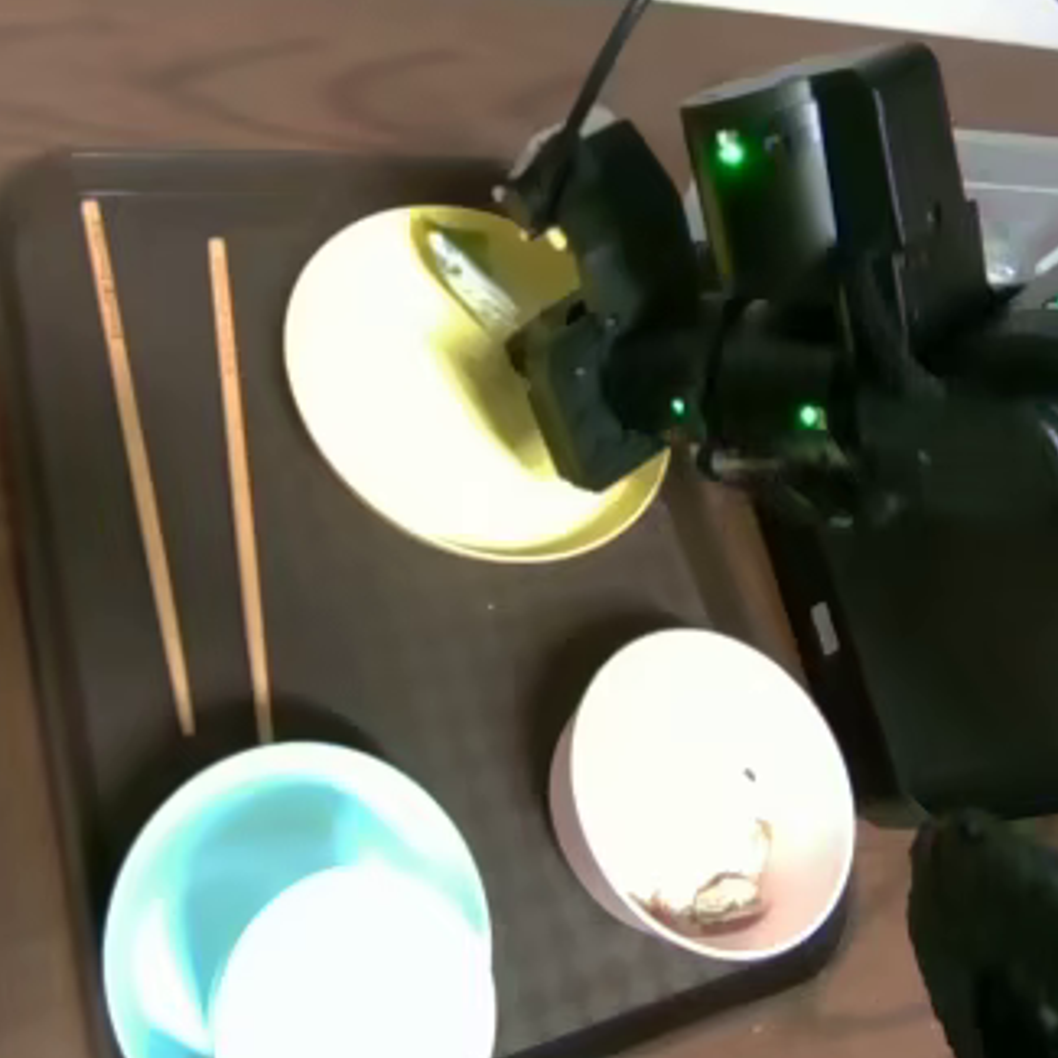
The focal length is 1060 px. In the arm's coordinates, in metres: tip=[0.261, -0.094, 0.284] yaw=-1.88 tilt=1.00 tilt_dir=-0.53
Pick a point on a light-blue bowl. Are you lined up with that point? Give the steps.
Light-blue bowl: pixel (229, 844)
Going straight down, the gripper lands at: (126, 1012)
Gap right in the image: about 0.025 m
Gap up in the image: about 0.049 m
Image right, in the arm's axes = (cos(yaw), sin(yaw)) = (cos(-1.88), sin(-1.88)) = (-0.304, -0.953)
Image up, in the arm's axes = (-sin(yaw), cos(yaw)) = (0.953, -0.304)
Move = gap right * image right + gap up * image up = 0.025 * (-0.304, -0.953) + 0.049 * (0.953, -0.304) = (0.039, -0.039) m
Target = tip + move = (0.261, -0.094) + (0.039, -0.039) = (0.300, -0.133) m
Length of the move = sqrt(0.039^2 + (-0.039)^2) = 0.055 m
Lined up (within 0.02 m)? 0.055 >= 0.02, so no
